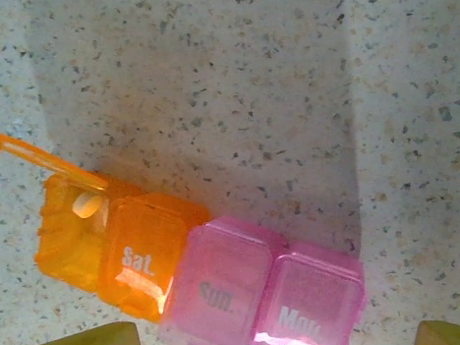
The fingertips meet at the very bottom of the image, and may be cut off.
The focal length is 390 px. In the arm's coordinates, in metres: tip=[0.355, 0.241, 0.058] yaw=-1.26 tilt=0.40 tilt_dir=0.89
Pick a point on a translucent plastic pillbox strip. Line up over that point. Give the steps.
Translucent plastic pillbox strip: pixel (205, 283)
Going straight down, the gripper lands at: (294, 303)
Error right in the picture ≈ -0.026 m
Error up in the picture ≈ 0.006 m
Picture right, in the arm's axes = (cos(yaw), sin(yaw)) = (cos(-1.26), sin(-1.26)) = (0.306, -0.952)
Picture up, in the arm's axes = (-sin(yaw), cos(yaw)) = (0.952, 0.306)
Move = error right × picture right + error up × picture up = -0.026 × (0.306, -0.952) + 0.006 × (0.952, 0.306) = (-0.002, 0.027) m
New position = tip + move = (0.355, 0.241) + (-0.002, 0.027) = (0.353, 0.268) m
Length of the move = √((-0.002)² + 0.027²) = 0.027 m
Lined up to begin with (within 0.02 m)? 0.027 ≥ 0.02, so no
